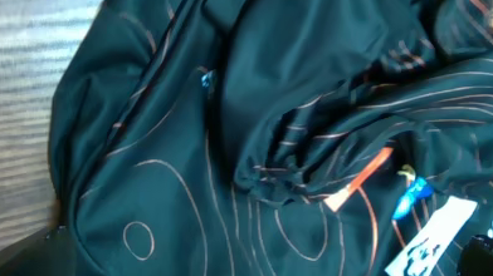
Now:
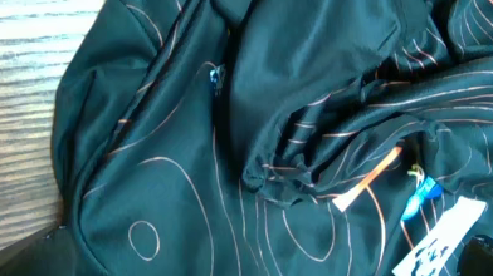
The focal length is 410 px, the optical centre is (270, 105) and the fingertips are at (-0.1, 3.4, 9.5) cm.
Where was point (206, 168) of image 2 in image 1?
[199, 170]
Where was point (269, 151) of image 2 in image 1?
[261, 153]
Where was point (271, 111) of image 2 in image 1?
[261, 113]
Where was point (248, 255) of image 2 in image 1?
[241, 254]
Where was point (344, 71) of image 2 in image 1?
[333, 74]
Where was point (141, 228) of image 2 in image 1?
[136, 229]
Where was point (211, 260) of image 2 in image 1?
[205, 259]
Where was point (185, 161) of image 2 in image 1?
[178, 163]
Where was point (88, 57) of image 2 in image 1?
[83, 64]
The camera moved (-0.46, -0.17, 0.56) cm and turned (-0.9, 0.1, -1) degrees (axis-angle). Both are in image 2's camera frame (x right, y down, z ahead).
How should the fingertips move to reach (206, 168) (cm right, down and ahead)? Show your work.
Match in image 1: (199, 170)
Lens distortion: small
With the camera's turn undone = (199, 170) rotated by (0.9, -0.1, 1) degrees = (197, 162)
Parallax in x = 197 - 206 = -9 px, too small to triangulate
Depth ~ 17.8 cm
Right of the camera = (x - centre x) * depth / focal length = (206 - 270) * 17.8 / 410 = -2.8 cm
Down from the camera = (y - centre y) * depth / focal length = (168 - 105) * 17.8 / 410 = 2.7 cm
From the fingertips = (right, down, depth) - fingertips = (-2.8, 2.7, 17.8) - (-0.1, 3.4, 9.5) = (-2.7, -0.7, 8.3) cm
Is that point where the fingertips would close? no
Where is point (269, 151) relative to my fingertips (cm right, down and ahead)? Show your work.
Match in image 1: (261, 153)
Lens distortion: small
With the camera's turn undone = (261, 153) rotated by (0.9, -0.1, 1) degrees = (260, 146)
Parallax in x = 260 - 269 = -9 px, too small to triangulate
Depth ~ 18.4 cm
Right of the camera = (x - centre x) * depth / focal length = (269 - 270) * 18.4 / 410 = 0.0 cm
Down from the camera = (y - centre y) * depth / focal length = (151 - 105) * 18.4 / 410 = 2.1 cm
From the fingertips = (right, down, depth) - fingertips = (0.0, 2.1, 18.4) - (-0.1, 3.4, 9.5) = (0.1, -1.3, 8.9) cm
Is that point where the fingertips would close? no
